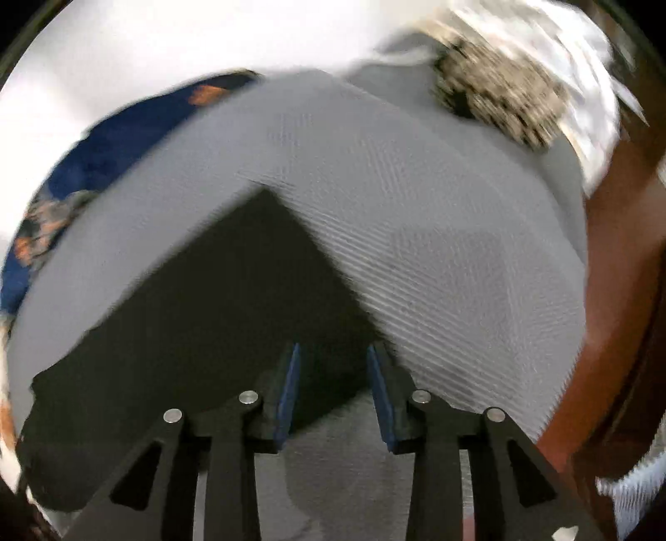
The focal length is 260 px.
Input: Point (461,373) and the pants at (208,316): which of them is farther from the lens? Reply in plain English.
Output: Farther: the pants at (208,316)
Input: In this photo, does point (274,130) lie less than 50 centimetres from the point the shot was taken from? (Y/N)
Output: Y
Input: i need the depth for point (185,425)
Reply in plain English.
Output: That's 6.5 centimetres.
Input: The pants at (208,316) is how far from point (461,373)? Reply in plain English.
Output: I get 18.6 centimetres.
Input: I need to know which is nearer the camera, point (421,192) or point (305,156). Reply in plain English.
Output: Point (421,192).
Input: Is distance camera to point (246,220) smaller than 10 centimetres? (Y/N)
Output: N
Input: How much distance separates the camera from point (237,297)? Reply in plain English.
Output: Roughly 18.7 centimetres from the viewpoint.
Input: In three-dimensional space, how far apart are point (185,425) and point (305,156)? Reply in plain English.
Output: Close to 24.5 centimetres.
